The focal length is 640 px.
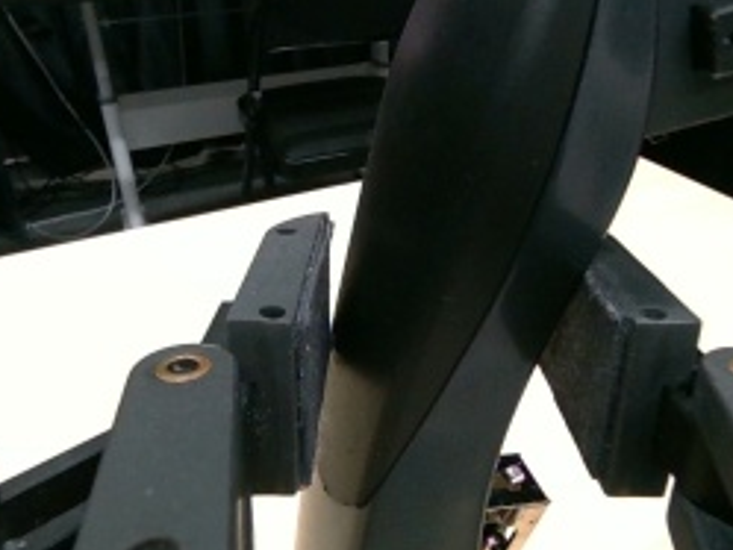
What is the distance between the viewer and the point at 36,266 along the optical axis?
1.587 feet

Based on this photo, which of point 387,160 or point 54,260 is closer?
point 387,160

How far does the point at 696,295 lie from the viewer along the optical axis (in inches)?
17.21

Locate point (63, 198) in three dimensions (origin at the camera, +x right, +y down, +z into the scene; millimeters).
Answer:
(-885, -225, 1890)

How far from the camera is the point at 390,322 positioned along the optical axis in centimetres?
9.0

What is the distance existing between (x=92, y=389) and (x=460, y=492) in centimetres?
32.6

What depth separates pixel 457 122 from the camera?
3.03 inches

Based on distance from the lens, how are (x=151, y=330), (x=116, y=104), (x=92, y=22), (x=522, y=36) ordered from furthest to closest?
(x=116, y=104) → (x=92, y=22) → (x=151, y=330) → (x=522, y=36)

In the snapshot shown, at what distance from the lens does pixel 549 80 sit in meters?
0.07

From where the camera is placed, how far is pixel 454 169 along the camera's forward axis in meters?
0.08

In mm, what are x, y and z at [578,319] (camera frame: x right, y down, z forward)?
(29, 6, 87)

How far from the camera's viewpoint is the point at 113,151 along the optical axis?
1591mm

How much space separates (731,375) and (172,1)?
1.98m

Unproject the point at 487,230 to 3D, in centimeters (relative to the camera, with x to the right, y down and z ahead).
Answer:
(1.5, -0.6, 7.9)

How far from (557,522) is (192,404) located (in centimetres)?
26.5

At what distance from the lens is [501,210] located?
7.8cm

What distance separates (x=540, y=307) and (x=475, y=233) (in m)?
0.01

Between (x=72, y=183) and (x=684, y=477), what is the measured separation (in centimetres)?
206.8

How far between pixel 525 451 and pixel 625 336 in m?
0.27

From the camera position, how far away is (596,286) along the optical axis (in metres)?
0.08

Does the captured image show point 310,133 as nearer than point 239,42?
Yes

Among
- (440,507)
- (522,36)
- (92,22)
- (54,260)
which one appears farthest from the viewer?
(92,22)

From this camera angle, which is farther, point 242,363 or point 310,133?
point 310,133
